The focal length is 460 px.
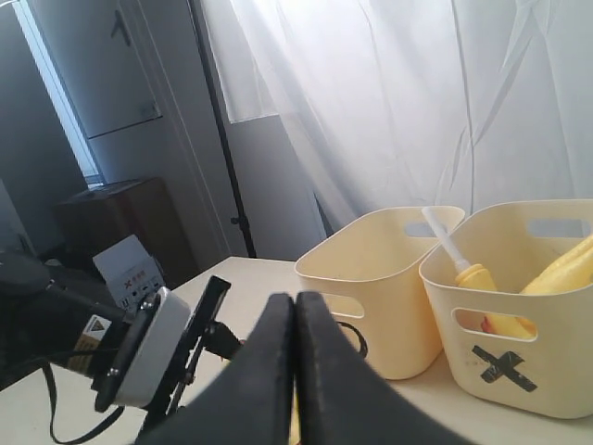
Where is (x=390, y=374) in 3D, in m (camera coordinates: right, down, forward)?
(0.116, 0.208, 0.557)

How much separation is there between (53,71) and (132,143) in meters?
0.707

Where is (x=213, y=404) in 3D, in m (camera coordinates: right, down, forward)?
(-0.012, 0.030, 0.069)

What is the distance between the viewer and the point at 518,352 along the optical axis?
0.433 metres

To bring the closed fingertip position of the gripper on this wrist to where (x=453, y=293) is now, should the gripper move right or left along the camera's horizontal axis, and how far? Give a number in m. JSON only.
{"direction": "right", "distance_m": 0.157}

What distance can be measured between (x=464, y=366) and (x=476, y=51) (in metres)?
0.510

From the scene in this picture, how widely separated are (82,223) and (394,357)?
1.754m

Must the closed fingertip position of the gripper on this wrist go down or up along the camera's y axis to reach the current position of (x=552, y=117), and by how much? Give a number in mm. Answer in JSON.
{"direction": "up", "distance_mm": 163}

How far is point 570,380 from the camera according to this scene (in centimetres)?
41.7

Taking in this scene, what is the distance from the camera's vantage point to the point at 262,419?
64 millimetres

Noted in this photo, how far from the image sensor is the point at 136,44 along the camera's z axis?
1.855 m

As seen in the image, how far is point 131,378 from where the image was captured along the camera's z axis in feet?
1.105

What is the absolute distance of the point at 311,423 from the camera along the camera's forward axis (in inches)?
2.58

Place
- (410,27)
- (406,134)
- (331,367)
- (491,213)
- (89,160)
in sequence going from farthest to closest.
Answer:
(89,160) → (406,134) → (410,27) → (491,213) → (331,367)

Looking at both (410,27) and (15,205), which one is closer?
(410,27)

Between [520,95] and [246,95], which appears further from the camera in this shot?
[246,95]

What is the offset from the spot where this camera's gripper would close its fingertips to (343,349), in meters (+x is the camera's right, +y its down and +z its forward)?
(0.010, -0.004, -0.034)

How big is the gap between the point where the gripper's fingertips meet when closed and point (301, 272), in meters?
0.507

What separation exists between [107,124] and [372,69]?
5.632 ft

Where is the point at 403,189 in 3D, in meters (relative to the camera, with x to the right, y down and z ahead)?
(0.228, -0.027, 0.956)

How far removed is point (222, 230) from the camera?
1889mm

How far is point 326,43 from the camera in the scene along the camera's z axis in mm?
975

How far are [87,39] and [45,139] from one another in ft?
1.824

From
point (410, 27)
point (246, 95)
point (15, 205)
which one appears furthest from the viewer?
point (15, 205)

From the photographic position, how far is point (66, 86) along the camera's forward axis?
240.5 centimetres

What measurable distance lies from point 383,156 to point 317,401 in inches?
36.27

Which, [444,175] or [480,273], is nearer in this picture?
[480,273]
